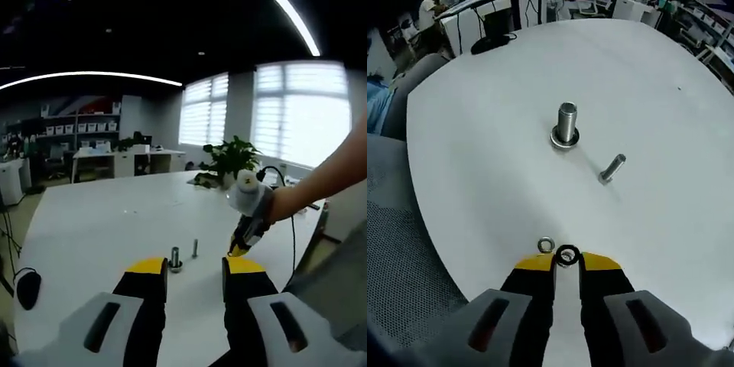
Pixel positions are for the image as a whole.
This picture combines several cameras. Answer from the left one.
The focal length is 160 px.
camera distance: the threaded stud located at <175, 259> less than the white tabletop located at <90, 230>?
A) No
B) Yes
B
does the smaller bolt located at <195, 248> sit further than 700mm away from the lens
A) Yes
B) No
B
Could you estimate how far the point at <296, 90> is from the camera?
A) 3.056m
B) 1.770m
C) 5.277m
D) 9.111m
B
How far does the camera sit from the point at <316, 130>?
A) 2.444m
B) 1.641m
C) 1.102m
B
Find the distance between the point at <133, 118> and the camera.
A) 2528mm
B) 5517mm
B
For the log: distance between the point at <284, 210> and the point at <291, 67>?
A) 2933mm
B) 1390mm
A
